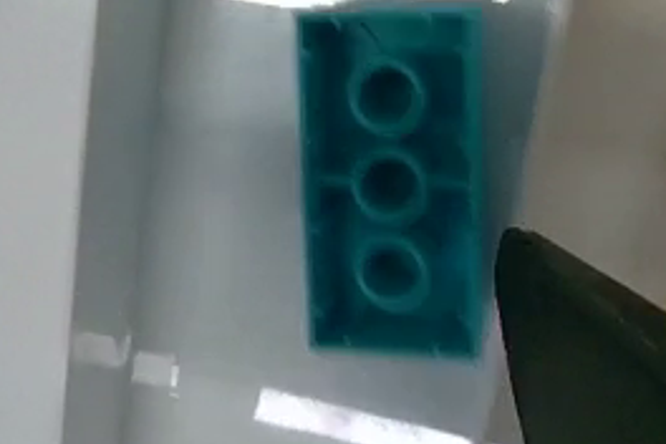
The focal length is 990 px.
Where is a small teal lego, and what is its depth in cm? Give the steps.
Position in the image: (394, 170)
Edges: (388, 9), (398, 352)
Span in pixels = sqrt((398 - 388)**2 + (352 - 9)**2) = 343 px
Real span ~ 6.2 cm
Distance = focal length * real span / span in pixels = 990 * 6.2 / 343 = 17.9 cm
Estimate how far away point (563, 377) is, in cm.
11.6
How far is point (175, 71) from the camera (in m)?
0.206
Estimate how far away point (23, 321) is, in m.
0.230
